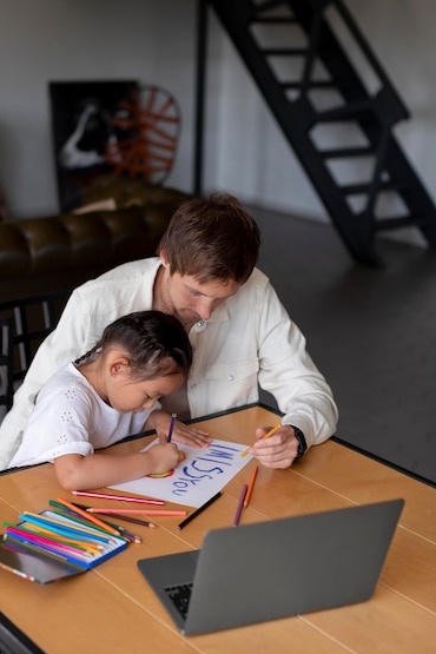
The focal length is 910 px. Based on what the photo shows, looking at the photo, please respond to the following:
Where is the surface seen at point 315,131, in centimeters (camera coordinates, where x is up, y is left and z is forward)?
(187, -93, 867)

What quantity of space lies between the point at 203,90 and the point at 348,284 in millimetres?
2868

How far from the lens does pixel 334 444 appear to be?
7.48 ft

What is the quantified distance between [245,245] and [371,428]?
2.41 m

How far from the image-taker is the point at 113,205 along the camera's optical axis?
5.66 m

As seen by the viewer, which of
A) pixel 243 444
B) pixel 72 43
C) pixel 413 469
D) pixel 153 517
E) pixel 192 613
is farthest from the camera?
pixel 72 43

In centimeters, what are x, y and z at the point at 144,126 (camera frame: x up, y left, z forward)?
(196, 72, 887)

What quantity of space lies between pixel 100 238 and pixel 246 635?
306 centimetres

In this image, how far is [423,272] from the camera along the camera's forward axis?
7.03m

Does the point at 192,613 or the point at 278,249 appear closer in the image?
the point at 192,613

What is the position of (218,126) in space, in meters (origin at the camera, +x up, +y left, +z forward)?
(2.14, -0.01, 9.69)

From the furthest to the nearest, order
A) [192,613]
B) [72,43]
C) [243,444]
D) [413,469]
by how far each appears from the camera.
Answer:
[72,43] → [413,469] → [243,444] → [192,613]

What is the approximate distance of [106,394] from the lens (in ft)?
7.12

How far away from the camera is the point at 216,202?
222cm

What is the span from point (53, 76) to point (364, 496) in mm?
7209

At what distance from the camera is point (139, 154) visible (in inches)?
348

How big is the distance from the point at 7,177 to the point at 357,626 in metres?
7.42

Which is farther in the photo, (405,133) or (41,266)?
(405,133)

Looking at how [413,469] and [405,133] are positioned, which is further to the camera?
[405,133]

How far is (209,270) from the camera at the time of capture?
2.12 m

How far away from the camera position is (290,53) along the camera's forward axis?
7.82m

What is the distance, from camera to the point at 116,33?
8.73 metres

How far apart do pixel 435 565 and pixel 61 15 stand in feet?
24.9
